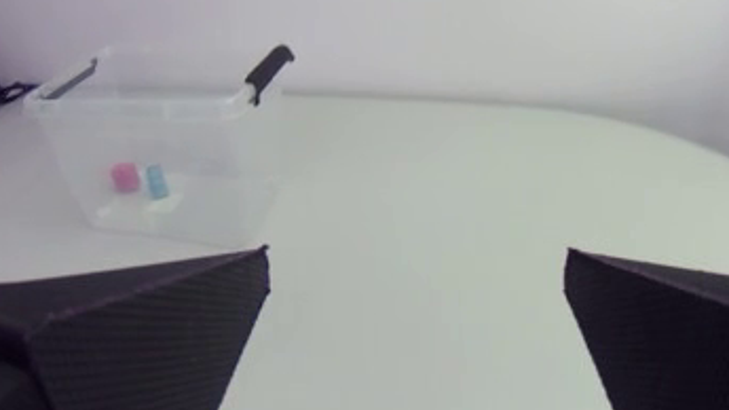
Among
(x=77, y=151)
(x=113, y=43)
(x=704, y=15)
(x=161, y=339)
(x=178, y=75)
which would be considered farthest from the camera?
(x=113, y=43)

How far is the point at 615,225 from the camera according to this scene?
50.2 centimetres

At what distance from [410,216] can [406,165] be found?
0.107 metres

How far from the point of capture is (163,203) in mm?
483

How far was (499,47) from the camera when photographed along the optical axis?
713 millimetres

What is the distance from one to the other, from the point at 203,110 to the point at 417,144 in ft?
1.152

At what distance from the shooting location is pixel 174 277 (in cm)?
8.3

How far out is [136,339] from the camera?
0.070 meters

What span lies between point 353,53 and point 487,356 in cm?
55.2

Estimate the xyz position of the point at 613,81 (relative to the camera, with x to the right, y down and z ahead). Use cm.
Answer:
(41.6, -20.0, 70.9)

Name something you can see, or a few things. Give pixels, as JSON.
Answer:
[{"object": "container", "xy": [167, 100]}]

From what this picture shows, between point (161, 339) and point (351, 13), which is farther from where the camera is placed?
point (351, 13)

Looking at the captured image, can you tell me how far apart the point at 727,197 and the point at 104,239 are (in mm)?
804

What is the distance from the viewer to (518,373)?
364 millimetres

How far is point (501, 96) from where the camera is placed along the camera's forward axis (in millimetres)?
766

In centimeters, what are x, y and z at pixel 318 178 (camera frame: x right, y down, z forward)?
(-6.0, -3.3, 61.3)

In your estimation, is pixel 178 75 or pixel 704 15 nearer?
pixel 178 75

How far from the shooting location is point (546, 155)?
63.3cm
